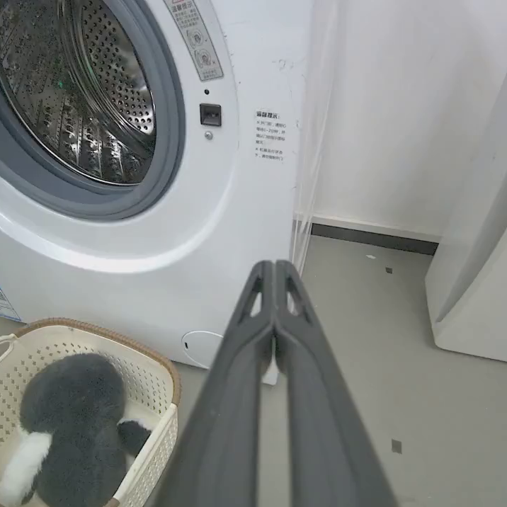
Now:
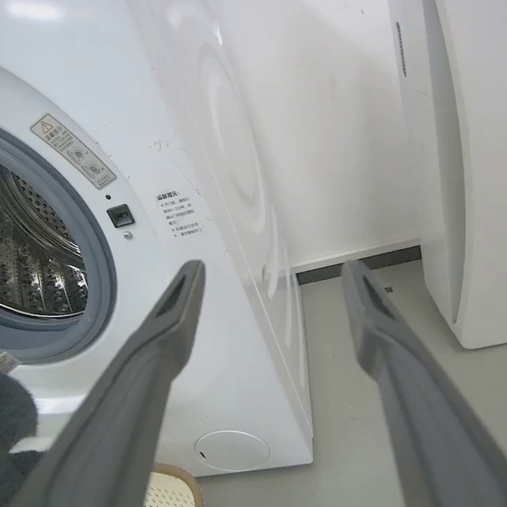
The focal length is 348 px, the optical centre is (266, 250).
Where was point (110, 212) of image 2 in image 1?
[202, 107]
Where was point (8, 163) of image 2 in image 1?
[122, 16]
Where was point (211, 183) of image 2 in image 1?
[307, 117]
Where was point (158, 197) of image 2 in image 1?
[258, 113]
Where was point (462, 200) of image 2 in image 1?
[505, 222]
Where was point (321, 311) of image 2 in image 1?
[322, 265]
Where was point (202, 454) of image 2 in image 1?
[186, 344]
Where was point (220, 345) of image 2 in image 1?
[247, 265]
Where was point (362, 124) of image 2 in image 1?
[442, 108]
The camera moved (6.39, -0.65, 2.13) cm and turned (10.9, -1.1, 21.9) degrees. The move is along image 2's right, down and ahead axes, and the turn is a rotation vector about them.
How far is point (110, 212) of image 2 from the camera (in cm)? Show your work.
Same point in image 1: (202, 107)
Lens distortion: small
With the camera's turn undone = (202, 107) rotated by (-10.9, 1.1, -21.9) degrees = (178, 209)
Parallax in x = 178 - 110 = 68 px
Pixels from centre = 178 - 266 = -88 px
Depth = (focal length × move right - pixels from centre × move ahead) / parallax = (348 × 6.39 - (-88) × 2.13) / 68 = (2223.72 - (-187.44)) / 68 = 2411.16 / 68 = 35.5 cm
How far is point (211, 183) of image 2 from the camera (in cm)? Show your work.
Same point in image 1: (307, 117)
Lens distortion: small
With the camera's turn undone = (307, 117) rotated by (-10.9, 1.1, -21.9) degrees = (274, 181)
Parallax in x = 274 - 211 = 63 px
Pixels from centre = 274 - 266 = 8 px
Depth = (focal length × move right - pixels from centre × move ahead) / parallax = (348 × 6.39 - 8 × 2.13) / 63 = (2223.72 - 17.04) / 63 = 2206.68 / 63 = 35.0 cm
